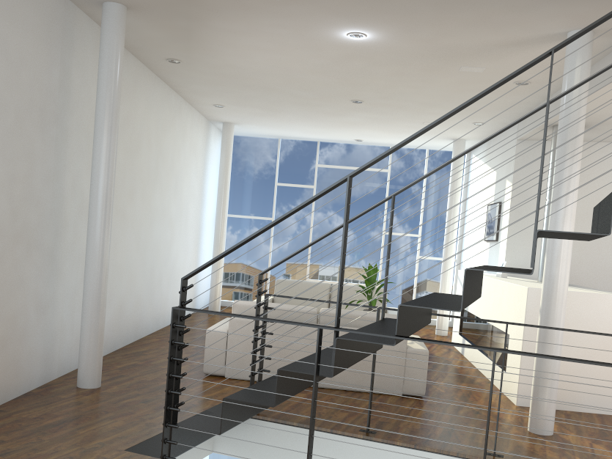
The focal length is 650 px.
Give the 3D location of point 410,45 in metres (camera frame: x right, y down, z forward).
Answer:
(0.70, -1.23, 4.44)

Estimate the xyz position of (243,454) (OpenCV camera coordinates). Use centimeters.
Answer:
(-37, 133, 377)

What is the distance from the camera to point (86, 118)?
4.44 m

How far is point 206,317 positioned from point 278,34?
4.20 m

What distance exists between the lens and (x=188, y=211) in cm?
745

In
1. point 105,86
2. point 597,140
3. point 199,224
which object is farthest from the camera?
point 199,224

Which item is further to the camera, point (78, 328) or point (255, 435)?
point (78, 328)

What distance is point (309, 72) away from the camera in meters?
5.39

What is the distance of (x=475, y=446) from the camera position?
3.52 m

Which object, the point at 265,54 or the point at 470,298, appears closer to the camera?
the point at 470,298

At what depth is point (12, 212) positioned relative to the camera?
3.55 meters

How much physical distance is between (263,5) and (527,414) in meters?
3.12

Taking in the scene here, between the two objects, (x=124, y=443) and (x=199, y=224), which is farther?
(x=199, y=224)

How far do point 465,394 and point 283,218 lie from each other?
2.70 m

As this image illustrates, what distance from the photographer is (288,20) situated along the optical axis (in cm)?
415

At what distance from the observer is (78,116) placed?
14.2 feet

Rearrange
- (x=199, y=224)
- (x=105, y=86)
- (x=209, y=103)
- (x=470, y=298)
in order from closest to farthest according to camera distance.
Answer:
(x=470, y=298) < (x=105, y=86) < (x=209, y=103) < (x=199, y=224)

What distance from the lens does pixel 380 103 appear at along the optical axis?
6316 millimetres

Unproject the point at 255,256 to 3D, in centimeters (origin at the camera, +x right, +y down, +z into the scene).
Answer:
(-71, 38, 916)

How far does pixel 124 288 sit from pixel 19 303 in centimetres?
176

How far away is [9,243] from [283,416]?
182cm

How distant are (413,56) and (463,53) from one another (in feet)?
1.16

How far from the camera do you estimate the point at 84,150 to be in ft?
14.6
